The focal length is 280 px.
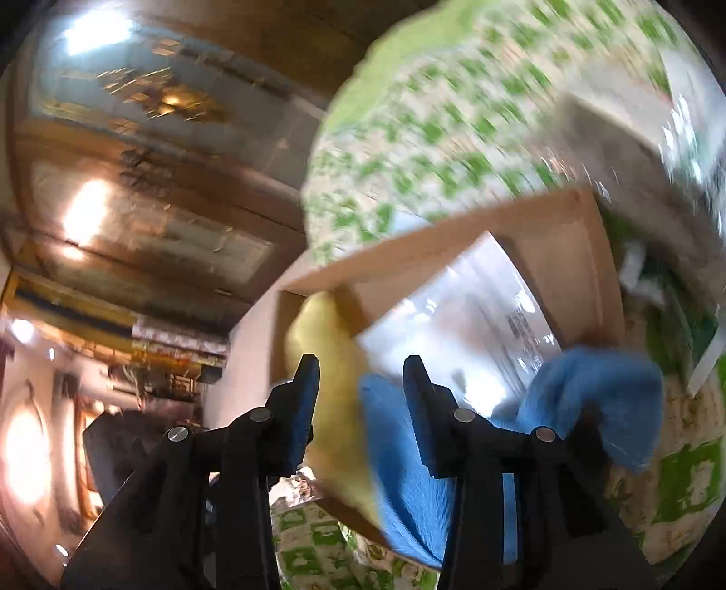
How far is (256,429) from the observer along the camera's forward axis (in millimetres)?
71

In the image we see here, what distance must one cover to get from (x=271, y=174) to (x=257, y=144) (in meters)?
0.159

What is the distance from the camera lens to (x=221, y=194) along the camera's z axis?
107.0 cm

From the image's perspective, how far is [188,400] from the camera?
2.732 m

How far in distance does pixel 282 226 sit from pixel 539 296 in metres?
1.316

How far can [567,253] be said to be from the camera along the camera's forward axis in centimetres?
10.7

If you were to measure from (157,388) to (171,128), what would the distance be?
9.684 feet

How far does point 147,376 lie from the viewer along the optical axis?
238.0 cm

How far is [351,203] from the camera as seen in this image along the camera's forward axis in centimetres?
28.0

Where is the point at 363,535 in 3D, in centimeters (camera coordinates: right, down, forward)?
(0.3, 16.5, 14.3)

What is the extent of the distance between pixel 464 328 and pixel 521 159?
11.8cm

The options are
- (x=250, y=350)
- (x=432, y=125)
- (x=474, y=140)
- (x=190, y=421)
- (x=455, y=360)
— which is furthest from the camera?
(x=190, y=421)

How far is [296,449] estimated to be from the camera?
0.072 meters

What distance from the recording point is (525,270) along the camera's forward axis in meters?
0.127

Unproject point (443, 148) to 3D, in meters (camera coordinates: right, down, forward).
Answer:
(0.070, -0.124, 0.202)

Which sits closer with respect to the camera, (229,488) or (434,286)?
(229,488)

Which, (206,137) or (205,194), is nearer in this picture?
(206,137)
